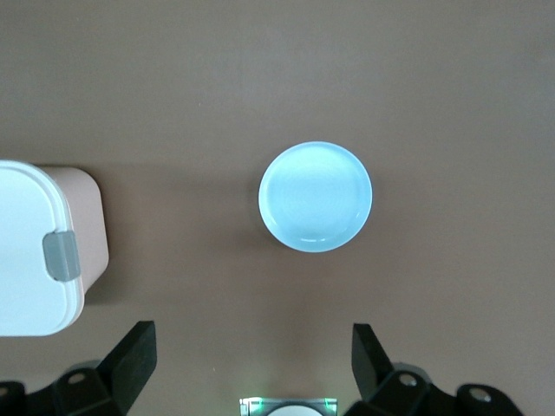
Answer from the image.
Q1. I'd like the distance from the camera to the blue plate at 315,196.
A1. 22.0 inches

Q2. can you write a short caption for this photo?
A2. a robot gripper hovers above a pale blue round dish and a white lidded container on a plain grey-brown surface.

Q3. depth of point 157,323
A3. 24.7 inches

Q4. distance between the blue plate at 315,196 and point 177,21?
A4. 13.4 inches

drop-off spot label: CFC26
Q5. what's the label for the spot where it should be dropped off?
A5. the drop-off spot is labelled CFC26.

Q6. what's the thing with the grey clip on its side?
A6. a white lidded container

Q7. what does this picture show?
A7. it's a view from above of a light blue round dish and part of a white container on a plain brownish-grey surface, with black gripper parts at the bottom edge.

